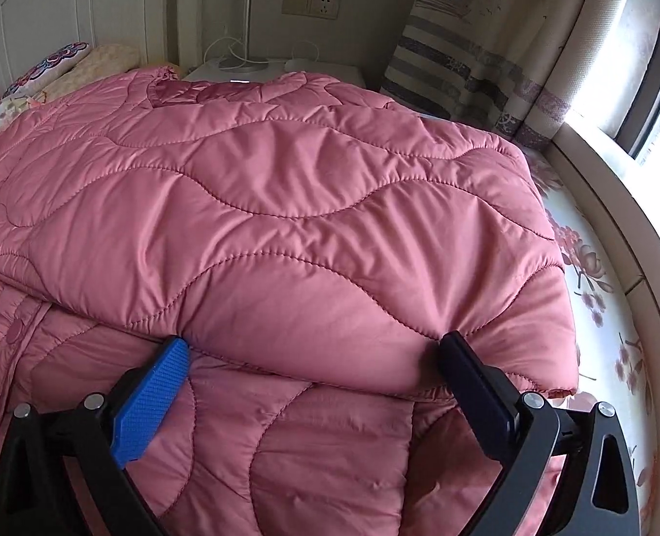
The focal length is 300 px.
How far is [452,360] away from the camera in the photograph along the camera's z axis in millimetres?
96

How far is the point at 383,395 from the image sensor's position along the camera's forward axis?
104mm

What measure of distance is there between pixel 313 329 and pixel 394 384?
0.035 m

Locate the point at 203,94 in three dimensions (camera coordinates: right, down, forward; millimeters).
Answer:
(-117, -163, 233)

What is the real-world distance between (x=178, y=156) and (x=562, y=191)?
0.392 metres

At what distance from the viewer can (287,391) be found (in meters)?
0.099

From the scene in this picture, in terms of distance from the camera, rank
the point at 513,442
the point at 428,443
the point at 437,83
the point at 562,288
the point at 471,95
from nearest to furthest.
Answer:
the point at 513,442, the point at 428,443, the point at 562,288, the point at 471,95, the point at 437,83

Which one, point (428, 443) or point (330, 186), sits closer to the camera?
point (428, 443)

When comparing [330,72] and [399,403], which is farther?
[330,72]

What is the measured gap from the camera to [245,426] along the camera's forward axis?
0.086 meters

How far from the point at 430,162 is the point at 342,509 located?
0.161 meters

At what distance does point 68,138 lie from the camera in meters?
0.167

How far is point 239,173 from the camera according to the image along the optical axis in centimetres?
12.8

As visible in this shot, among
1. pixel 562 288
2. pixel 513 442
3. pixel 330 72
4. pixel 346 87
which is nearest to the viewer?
pixel 513 442

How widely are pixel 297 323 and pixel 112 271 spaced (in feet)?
0.262

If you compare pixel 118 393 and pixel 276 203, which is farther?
pixel 276 203

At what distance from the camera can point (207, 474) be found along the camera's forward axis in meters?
0.073

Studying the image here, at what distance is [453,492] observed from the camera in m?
0.072

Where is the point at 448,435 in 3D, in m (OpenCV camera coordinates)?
(0.042, 0.059, 0.089)

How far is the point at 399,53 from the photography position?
56.8 cm

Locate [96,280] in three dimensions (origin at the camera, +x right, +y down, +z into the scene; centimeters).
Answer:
(-9.7, 0.6, 9.9)

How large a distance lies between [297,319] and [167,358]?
47 millimetres

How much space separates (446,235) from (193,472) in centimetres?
13.3
